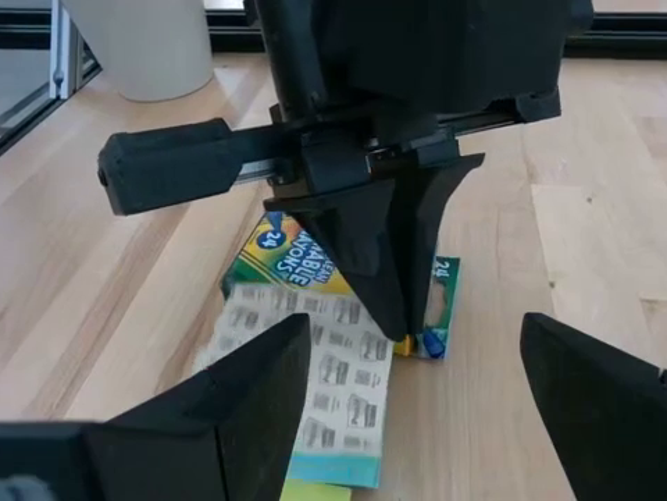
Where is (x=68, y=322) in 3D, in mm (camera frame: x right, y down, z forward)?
(-144, 39, 257)

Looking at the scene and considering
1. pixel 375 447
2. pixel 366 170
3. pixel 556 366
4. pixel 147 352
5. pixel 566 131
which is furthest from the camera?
pixel 566 131

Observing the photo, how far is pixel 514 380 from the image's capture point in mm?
204

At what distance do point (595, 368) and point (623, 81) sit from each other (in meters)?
0.421

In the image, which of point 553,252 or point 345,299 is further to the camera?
point 553,252

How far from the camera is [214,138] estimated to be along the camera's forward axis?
0.124 m

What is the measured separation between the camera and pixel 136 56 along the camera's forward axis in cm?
39.5

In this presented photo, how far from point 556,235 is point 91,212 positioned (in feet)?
1.013

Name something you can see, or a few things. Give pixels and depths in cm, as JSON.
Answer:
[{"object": "crayon box", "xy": [289, 258], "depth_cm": 23.2}]

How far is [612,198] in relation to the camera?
283 mm

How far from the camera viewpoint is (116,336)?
24.6cm

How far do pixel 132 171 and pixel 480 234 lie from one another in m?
0.211

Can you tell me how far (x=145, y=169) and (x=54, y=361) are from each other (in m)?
0.174

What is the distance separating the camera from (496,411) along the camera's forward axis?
19.5 centimetres

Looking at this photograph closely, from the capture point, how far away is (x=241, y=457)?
0.066 meters

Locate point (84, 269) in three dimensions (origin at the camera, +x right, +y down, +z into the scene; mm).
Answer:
(-150, 11, 284)

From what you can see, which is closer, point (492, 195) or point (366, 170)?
point (366, 170)

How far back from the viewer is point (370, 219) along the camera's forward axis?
0.529ft
